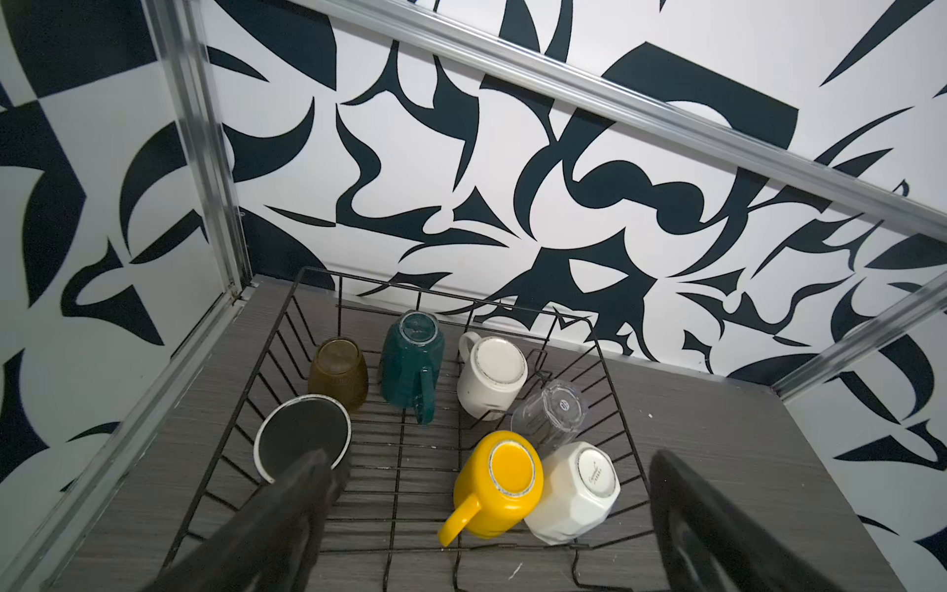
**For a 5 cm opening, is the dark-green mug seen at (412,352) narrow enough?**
No

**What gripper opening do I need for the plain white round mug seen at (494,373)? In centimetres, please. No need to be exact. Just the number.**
9

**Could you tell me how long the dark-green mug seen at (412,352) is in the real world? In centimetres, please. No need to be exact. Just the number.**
13

